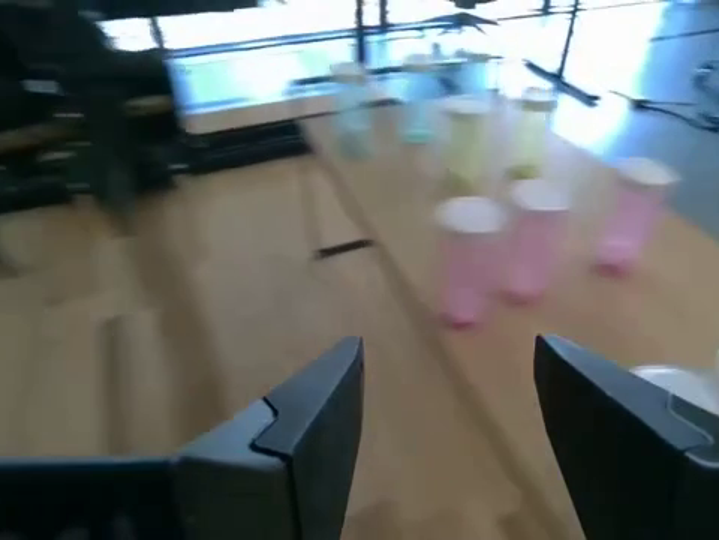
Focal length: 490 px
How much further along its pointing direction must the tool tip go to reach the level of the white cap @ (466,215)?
4.2 in

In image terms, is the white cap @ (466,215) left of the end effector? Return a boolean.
False

